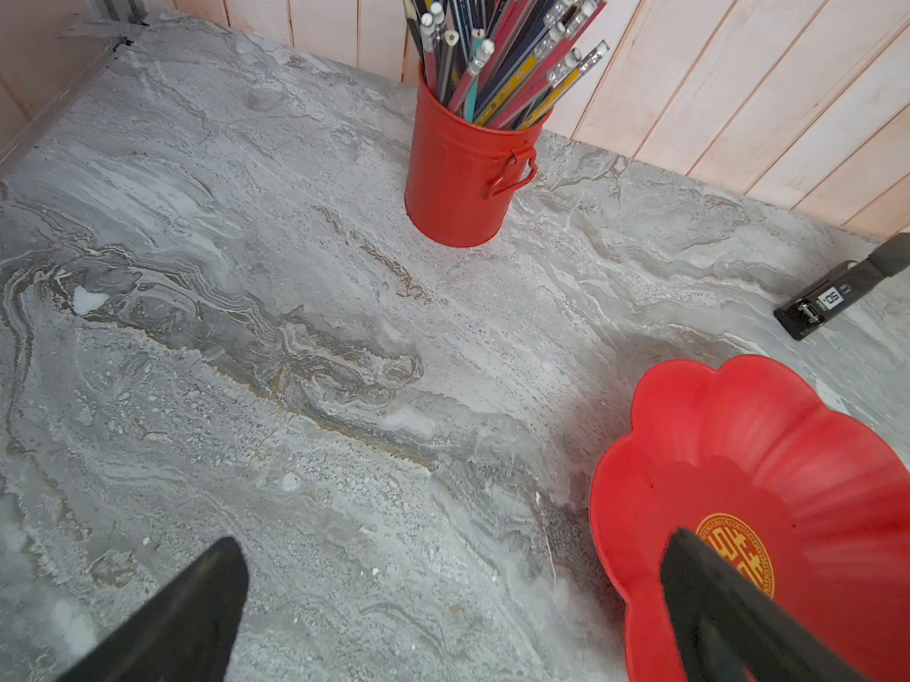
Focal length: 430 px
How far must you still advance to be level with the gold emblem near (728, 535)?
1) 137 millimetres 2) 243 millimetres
1

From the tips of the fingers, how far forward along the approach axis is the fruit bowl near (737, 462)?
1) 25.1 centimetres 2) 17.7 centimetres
2

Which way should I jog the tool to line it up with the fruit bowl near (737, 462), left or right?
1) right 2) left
1

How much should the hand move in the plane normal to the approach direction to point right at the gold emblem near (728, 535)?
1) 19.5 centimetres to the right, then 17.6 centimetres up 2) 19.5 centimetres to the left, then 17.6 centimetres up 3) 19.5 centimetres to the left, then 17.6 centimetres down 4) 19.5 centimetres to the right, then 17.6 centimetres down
4

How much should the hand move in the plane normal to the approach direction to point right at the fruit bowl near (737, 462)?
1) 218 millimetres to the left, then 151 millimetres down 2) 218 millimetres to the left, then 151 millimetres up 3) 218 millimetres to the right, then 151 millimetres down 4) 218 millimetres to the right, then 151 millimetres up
3

